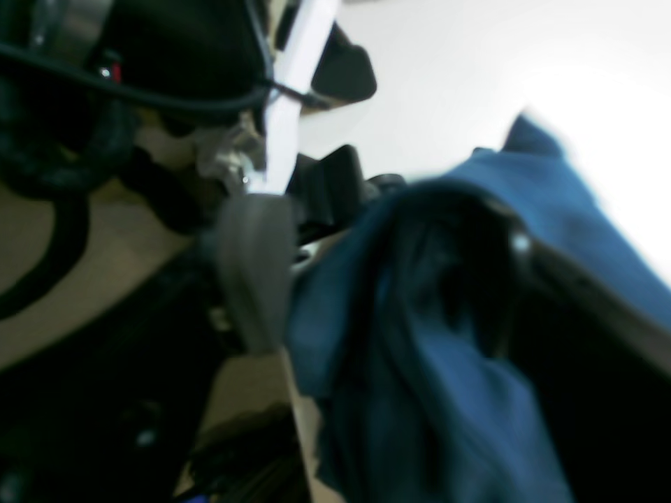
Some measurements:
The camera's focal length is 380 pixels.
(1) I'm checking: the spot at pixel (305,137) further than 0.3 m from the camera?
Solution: No
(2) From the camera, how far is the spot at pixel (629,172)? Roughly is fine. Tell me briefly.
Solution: Around 0.20 m.
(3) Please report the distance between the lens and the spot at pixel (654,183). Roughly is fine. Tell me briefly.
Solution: Roughly 0.19 m from the viewpoint.
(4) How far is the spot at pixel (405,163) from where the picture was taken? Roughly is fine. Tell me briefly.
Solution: 0.22 m, roughly.
